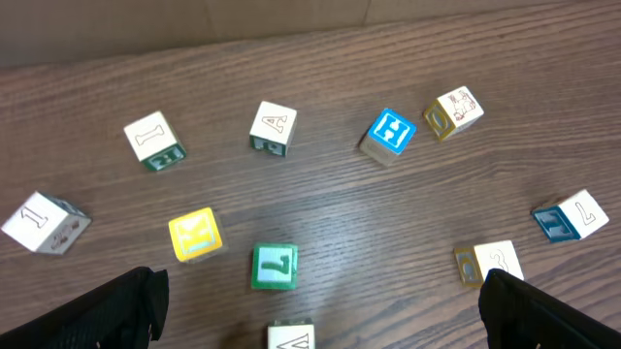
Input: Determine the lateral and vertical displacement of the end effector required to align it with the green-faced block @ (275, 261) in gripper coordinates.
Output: 2.4 centimeters left, then 7.3 centimeters down
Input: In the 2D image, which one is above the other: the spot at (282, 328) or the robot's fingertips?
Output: the robot's fingertips
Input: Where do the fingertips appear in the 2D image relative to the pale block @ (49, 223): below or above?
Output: below
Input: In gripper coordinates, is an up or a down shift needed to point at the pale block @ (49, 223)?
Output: down
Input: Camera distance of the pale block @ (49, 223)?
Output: roughly 20.7 centimeters
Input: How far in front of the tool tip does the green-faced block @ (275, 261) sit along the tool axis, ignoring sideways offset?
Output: roughly 9.5 centimeters
